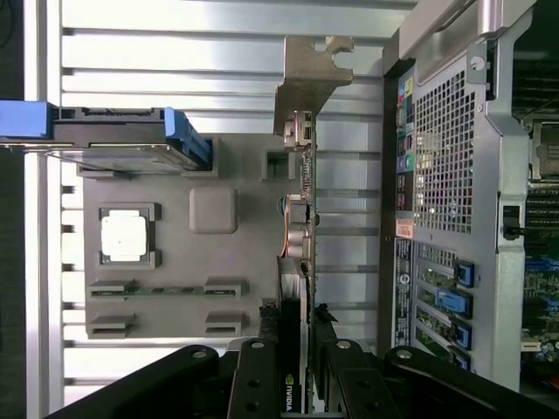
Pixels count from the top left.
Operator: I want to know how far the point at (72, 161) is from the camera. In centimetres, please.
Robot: Approximately 26.6 cm.
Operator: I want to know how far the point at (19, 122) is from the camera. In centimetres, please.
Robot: Approximately 19.0 cm.
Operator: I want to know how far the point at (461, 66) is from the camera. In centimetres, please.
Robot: Approximately 23.2 cm.
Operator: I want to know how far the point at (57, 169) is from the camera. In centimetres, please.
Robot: Approximately 34.7 cm.
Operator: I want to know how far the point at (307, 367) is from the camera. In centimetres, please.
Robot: Approximately 13.3 cm.
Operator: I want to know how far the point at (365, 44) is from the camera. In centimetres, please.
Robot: Approximately 35.5 cm.
